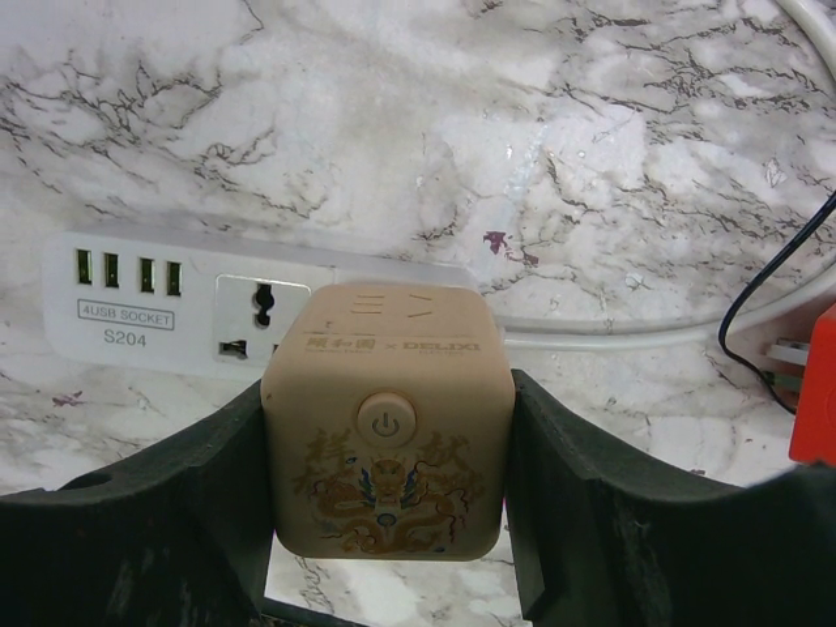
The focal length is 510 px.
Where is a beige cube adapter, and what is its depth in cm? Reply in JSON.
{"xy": [387, 384], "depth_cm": 10.8}
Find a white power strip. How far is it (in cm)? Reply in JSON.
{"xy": [137, 297], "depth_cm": 18.1}
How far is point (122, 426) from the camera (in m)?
0.23
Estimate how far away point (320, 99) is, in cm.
19.3
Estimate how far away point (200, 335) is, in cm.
18.6
